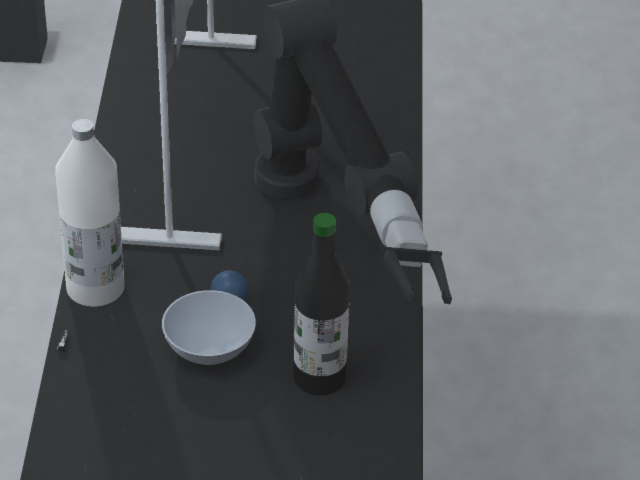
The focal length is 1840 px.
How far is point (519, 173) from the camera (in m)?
4.264
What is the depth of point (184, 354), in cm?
264.0
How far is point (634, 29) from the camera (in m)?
4.703
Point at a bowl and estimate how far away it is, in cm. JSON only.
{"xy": [208, 326], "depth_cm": 273.5}
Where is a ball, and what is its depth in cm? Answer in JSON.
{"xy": [231, 284], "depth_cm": 273.6}
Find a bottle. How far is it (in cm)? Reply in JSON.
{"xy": [321, 315], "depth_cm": 253.8}
